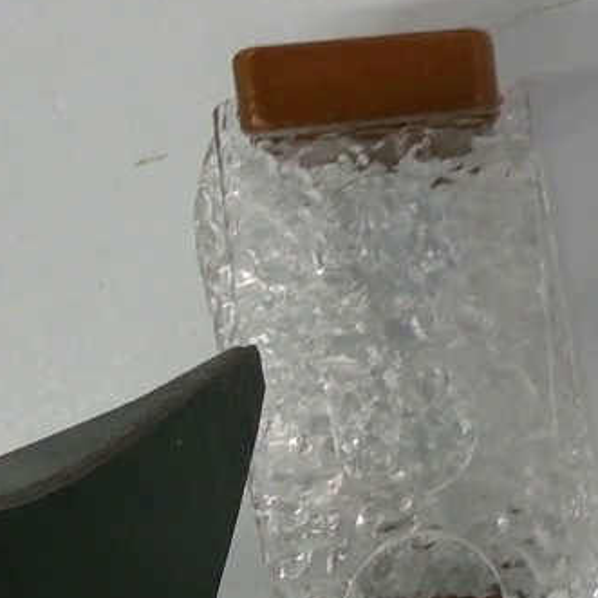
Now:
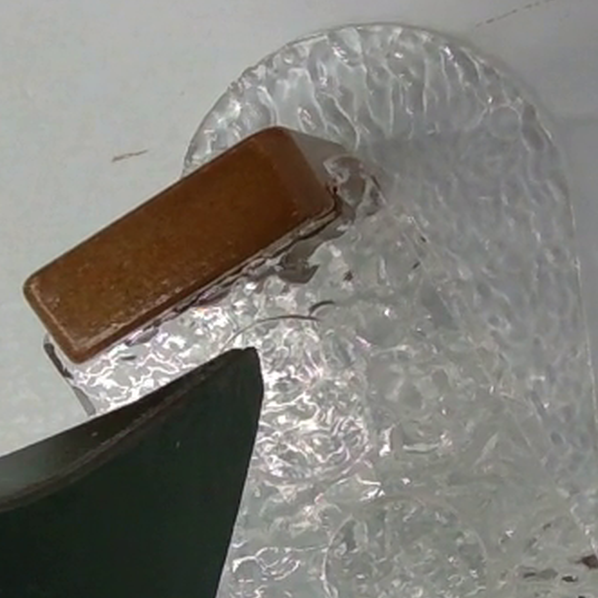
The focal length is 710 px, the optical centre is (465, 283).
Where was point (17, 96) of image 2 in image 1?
[48, 110]
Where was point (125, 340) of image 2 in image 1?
moved
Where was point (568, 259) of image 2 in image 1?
[544, 237]
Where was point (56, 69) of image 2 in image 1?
[85, 85]
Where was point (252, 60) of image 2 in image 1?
hidden
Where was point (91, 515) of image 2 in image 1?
on the gripper
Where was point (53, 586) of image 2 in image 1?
on the gripper
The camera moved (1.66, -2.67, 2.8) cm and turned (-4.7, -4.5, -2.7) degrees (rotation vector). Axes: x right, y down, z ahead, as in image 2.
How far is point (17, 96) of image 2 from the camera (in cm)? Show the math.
Same point in image 1: (48, 110)
Lens distortion: too large to triangulate
Estimated depth: about 20.7 cm
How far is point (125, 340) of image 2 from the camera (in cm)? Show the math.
Same point in image 1: it moved, so can't triangulate
Estimated depth: about 14.0 cm
